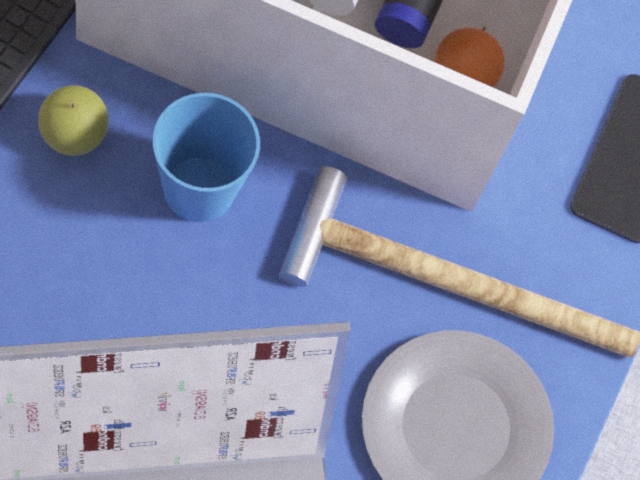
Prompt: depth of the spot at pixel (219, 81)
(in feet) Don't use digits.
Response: Six feet.

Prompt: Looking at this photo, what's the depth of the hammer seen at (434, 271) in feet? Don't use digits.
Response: Six feet.

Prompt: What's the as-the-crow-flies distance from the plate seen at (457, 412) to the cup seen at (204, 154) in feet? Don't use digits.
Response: One foot.

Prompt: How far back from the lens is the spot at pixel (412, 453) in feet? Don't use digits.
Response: Five feet.

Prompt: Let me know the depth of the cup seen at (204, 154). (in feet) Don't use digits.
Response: Six feet.

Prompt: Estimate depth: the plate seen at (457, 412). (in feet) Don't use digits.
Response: Five feet.

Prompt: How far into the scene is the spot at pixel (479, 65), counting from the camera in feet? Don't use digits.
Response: Six feet.

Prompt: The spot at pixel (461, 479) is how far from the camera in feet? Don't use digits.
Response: Five feet.

